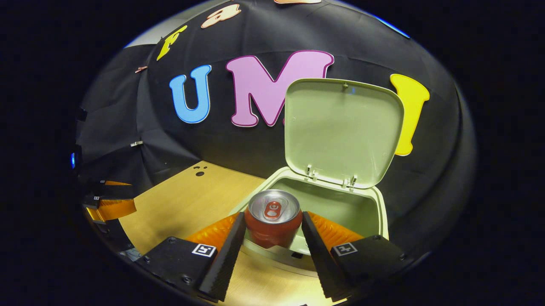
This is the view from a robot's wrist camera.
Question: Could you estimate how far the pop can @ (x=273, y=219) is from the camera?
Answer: It's roughly 11.3 centimetres from the lens.

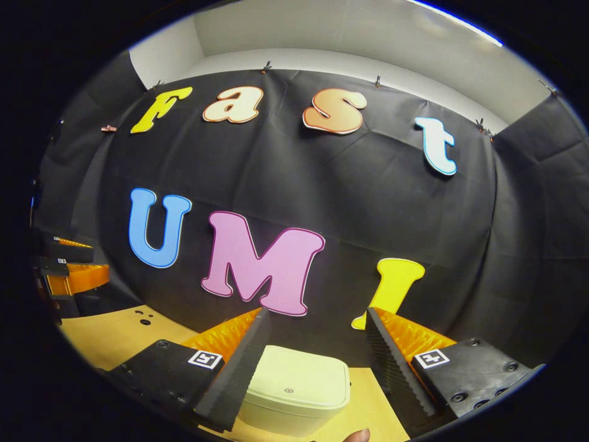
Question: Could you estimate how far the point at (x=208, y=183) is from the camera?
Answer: It's roughly 56.4 centimetres from the lens.

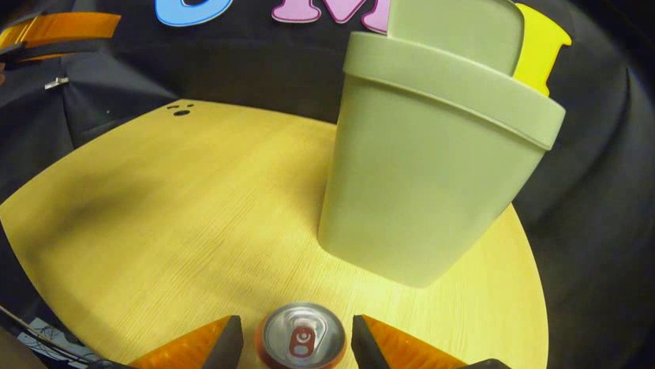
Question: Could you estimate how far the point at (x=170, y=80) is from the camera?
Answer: It's roughly 67.3 centimetres from the lens.

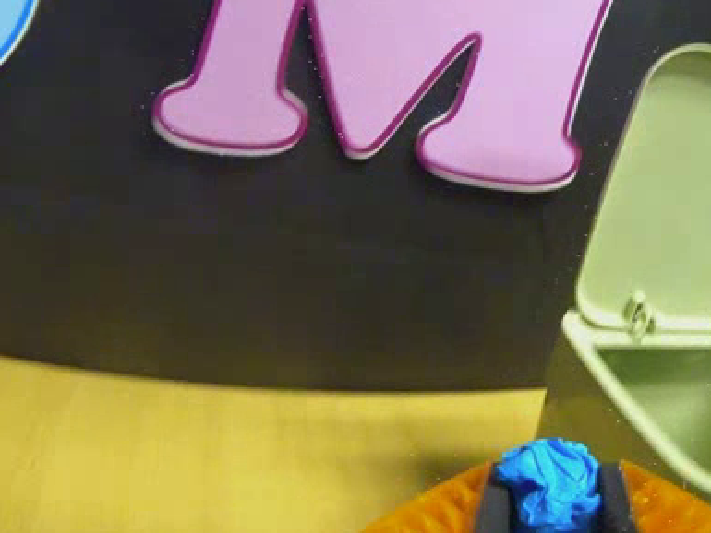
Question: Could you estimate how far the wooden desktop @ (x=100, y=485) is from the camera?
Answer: It's roughly 47.2 centimetres from the lens.

